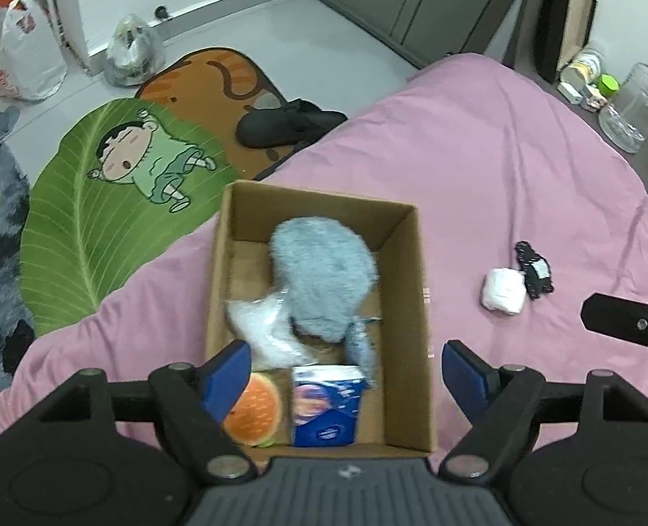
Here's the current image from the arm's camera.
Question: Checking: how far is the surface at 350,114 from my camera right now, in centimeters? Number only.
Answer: 114.6

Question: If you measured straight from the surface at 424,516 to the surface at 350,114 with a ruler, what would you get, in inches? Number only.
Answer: 47.1

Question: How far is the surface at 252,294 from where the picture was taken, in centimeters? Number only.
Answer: 36.1

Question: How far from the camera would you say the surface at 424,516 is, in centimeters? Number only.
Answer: 4.9

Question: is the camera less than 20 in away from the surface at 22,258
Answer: No.

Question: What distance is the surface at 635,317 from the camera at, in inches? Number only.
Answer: 5.4

